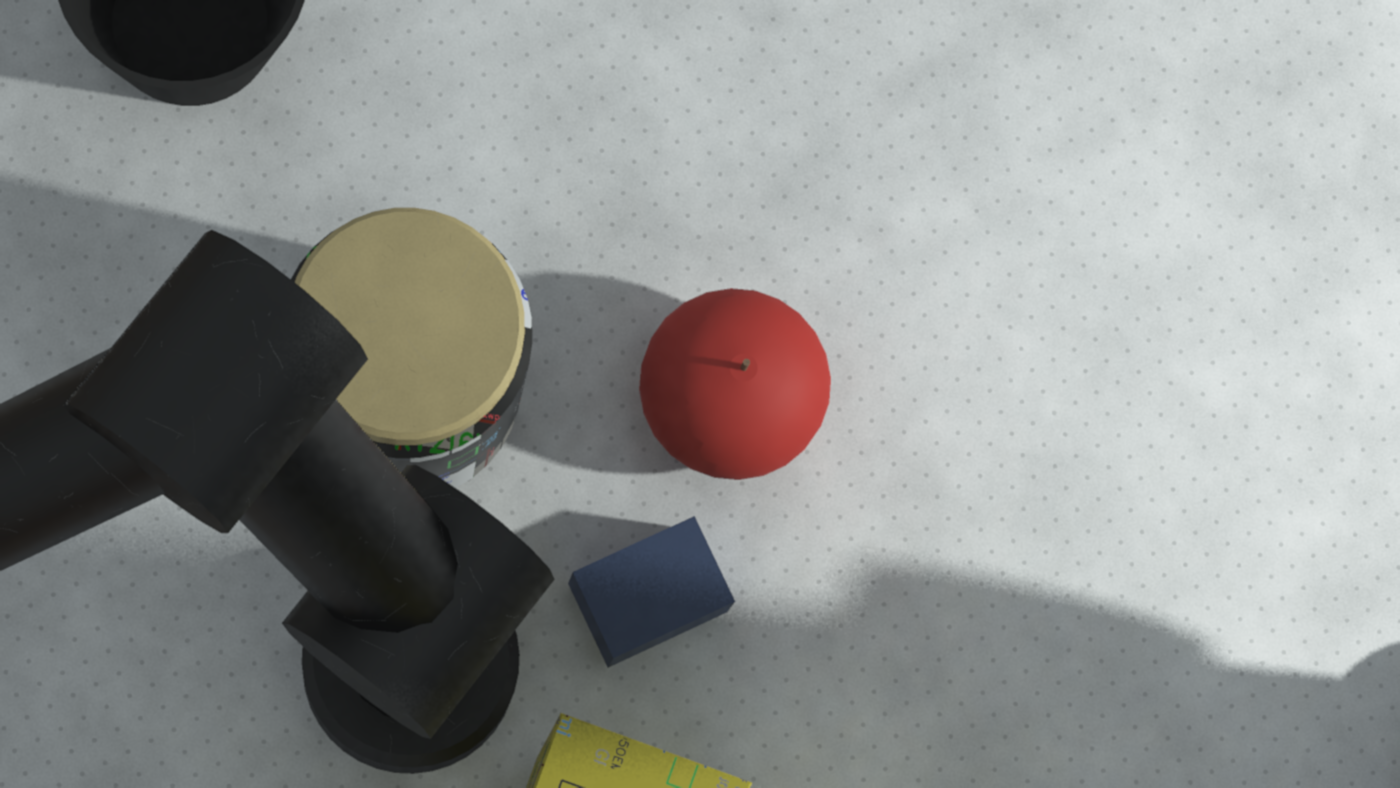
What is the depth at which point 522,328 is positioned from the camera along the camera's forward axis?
131.9 cm

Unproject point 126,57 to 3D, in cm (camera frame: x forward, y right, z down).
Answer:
(144.0, -21.2, -12.4)

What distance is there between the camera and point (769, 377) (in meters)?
1.38

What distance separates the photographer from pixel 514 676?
1.38 meters

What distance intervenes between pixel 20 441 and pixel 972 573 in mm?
438

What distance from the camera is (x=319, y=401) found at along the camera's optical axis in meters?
1.10

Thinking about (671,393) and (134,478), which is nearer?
(134,478)

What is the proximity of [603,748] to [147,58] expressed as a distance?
351 mm

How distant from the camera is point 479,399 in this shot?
1.31 meters

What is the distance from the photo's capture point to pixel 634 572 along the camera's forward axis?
139.4cm

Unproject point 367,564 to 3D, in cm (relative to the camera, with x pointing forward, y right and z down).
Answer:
(116.1, -9.9, 5.1)

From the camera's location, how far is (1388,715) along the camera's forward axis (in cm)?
144.2

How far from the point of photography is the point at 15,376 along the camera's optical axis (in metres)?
1.42

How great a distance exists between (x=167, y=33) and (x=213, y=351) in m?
0.39

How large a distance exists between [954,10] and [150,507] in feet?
1.17

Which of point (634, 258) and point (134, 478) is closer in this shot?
point (134, 478)

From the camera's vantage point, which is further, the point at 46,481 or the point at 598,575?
the point at 598,575
